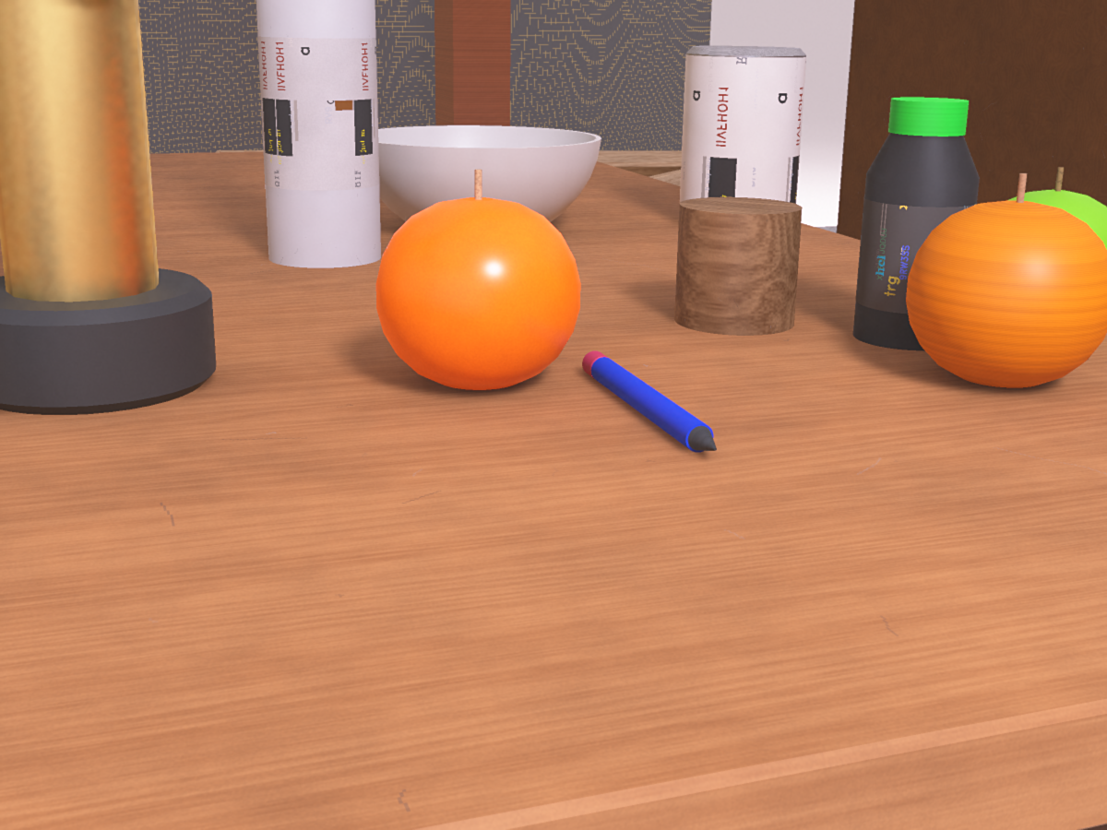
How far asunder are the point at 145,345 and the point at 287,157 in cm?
26.0

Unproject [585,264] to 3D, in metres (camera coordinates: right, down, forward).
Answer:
(0.017, -0.081, 0.704)

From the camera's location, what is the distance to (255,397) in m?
0.454

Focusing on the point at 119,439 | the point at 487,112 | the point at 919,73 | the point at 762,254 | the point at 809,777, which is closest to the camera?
the point at 809,777

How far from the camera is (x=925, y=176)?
1.683 ft

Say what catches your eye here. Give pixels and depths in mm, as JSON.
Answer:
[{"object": "can", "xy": [742, 122], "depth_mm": 790}, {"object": "pen", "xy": [650, 403], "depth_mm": 429}]

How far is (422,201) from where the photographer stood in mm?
744

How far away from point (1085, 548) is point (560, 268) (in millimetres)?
191

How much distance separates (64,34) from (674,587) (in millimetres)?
263

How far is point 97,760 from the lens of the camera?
9.24 inches

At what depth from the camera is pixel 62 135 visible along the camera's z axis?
41.9 cm

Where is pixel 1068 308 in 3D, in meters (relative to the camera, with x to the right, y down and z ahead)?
(0.175, -0.036, 0.445)

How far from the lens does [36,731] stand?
0.244 m

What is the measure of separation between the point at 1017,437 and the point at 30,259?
1.073 feet

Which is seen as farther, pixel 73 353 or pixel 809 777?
pixel 73 353

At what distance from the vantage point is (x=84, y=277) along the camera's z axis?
43.4 centimetres

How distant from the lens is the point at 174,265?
26.95 inches

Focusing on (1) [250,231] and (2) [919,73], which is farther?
(2) [919,73]
